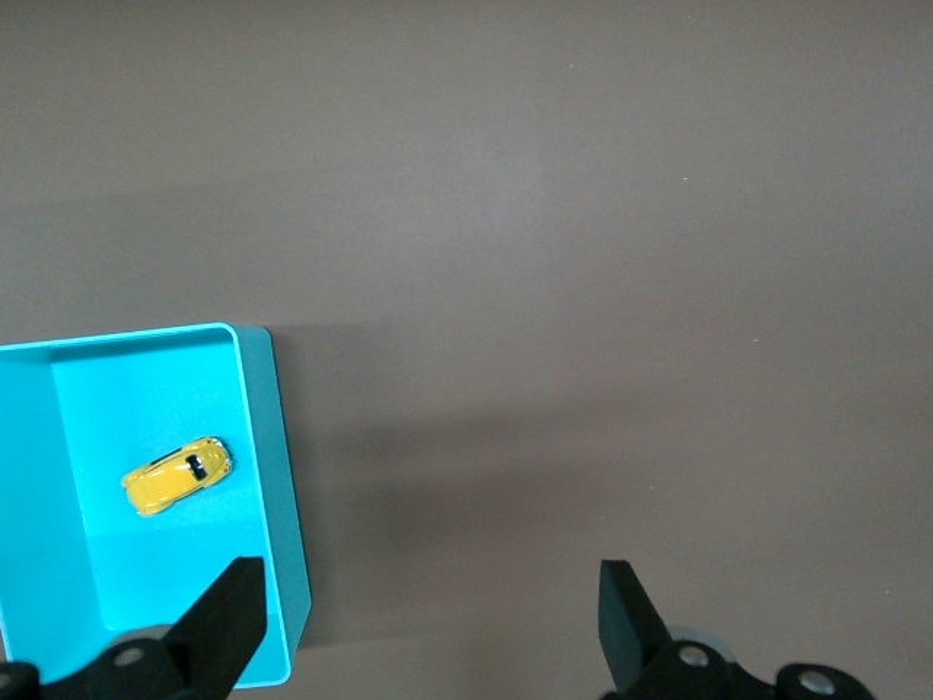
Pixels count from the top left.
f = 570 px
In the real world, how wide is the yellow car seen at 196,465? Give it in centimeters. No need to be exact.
Approx. 4 cm
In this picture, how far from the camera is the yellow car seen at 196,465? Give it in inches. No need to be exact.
Approx. 21 in
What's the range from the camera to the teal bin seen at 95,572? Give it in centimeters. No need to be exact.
Approx. 59 cm
